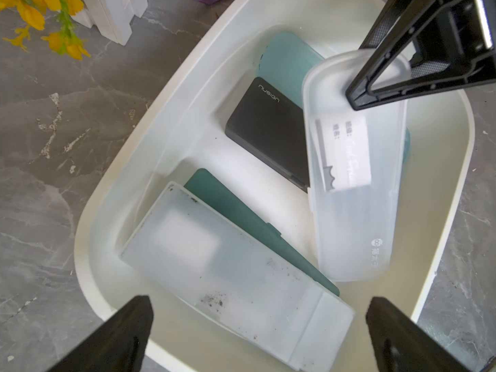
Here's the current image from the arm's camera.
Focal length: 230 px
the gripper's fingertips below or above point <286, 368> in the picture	above
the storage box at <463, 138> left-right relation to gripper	right
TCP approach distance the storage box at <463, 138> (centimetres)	18
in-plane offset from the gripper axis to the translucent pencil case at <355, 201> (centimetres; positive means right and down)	[+9, +2]
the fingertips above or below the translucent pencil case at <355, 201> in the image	below
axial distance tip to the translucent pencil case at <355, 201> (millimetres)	113
